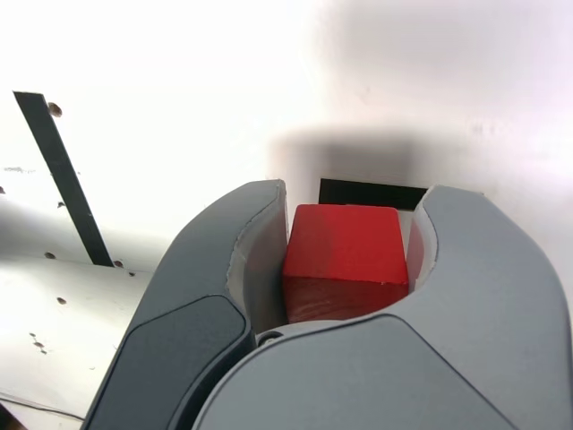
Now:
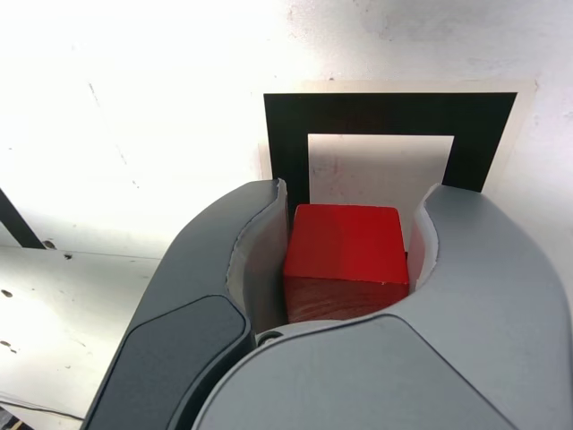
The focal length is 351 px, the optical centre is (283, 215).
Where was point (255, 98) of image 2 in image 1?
[315, 181]
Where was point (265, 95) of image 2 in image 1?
[322, 180]
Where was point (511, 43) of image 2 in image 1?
[481, 169]
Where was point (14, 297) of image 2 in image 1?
[68, 305]
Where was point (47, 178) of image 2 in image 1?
[137, 215]
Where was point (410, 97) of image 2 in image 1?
[418, 191]
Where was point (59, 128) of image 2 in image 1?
[162, 183]
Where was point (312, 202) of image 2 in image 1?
hidden
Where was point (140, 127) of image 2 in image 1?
[225, 189]
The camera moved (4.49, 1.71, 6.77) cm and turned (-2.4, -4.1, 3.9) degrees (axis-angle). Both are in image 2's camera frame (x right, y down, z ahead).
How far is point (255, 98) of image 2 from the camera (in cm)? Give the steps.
Match in image 1: (315, 181)
Lens distortion: small
With the camera's turn undone = (315, 181) rotated by (2.4, 4.1, -3.9) degrees = (338, 163)
Parallax in x = 338 - 255 = 83 px
Pixels from centre = 338 - 283 = 55 px
Depth = (focal length × move right - pixels from centre × move ahead) / parallax = (351 × 4.49 - 55 × 6.77) / 83 = (1575.99 - 372.35) / 83 = 1203.64 / 83 = 14.5 cm
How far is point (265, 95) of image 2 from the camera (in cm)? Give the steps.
Match in image 1: (322, 180)
Lens distortion: small
With the camera's turn undone = (322, 180) rotated by (2.4, 4.1, -3.9) degrees = (345, 161)
Parallax in x = 345 - 265 = 80 px
Pixels from centre = 345 - 283 = 62 px
Depth = (focal length × move right - pixels from centre × move ahead) / parallax = (351 × 4.49 - 62 × 6.77) / 80 = (1575.99 - 419.74) / 80 = 1156.25 / 80 = 14.5 cm
